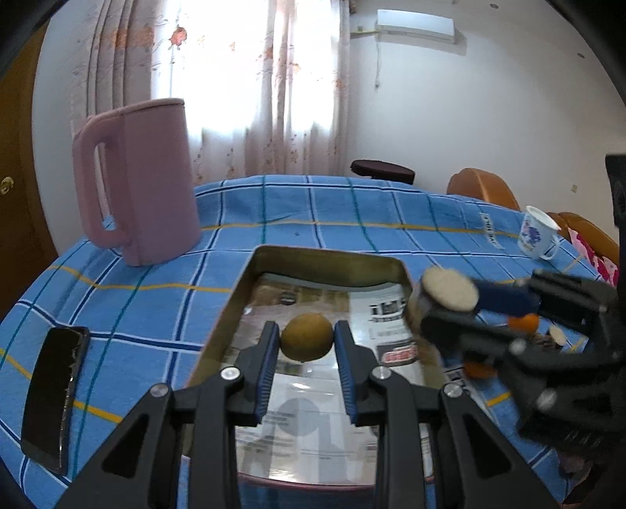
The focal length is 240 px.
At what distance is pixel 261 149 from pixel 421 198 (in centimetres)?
111.7

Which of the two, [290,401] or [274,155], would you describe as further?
[274,155]

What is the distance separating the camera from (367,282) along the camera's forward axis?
9.72 inches

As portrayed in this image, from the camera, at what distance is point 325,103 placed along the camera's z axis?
1761 mm

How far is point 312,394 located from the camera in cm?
15.4

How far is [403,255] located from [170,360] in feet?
1.021

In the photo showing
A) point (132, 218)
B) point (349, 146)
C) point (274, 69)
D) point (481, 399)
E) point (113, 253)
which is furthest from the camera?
point (349, 146)

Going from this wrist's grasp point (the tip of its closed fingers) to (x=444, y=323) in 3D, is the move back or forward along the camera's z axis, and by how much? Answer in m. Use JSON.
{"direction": "back", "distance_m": 0.039}

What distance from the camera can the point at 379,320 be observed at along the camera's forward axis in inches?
8.49

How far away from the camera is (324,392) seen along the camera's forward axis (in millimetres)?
155

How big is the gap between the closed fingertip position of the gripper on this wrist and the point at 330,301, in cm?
10.9

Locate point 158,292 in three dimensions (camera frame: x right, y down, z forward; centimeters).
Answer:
(-16.5, 2.7, 23.0)

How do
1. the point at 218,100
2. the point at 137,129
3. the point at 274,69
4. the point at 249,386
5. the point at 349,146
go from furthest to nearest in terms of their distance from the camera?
1. the point at 349,146
2. the point at 274,69
3. the point at 218,100
4. the point at 137,129
5. the point at 249,386

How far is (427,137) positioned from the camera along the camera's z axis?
1960 millimetres

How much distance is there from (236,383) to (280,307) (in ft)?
0.503

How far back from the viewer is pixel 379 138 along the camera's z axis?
7.184 ft

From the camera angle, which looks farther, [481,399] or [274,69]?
[274,69]

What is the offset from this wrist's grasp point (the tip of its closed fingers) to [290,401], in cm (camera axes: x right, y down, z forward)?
(-1.1, 5.8, 1.7)

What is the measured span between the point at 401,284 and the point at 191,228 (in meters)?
0.285

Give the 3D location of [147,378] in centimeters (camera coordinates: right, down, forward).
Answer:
(-12.6, 8.7, 14.4)

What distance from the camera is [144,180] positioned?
22.7 cm

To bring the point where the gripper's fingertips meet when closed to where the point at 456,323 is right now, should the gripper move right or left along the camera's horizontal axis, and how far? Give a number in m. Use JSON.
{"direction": "right", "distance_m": 0.065}

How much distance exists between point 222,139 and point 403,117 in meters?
1.943

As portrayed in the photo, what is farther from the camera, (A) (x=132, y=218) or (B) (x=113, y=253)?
(B) (x=113, y=253)

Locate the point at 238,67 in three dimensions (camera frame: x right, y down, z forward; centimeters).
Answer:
(-35.0, -103.2, 87.3)

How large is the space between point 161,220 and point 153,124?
12.5 cm

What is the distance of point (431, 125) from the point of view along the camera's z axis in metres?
1.876
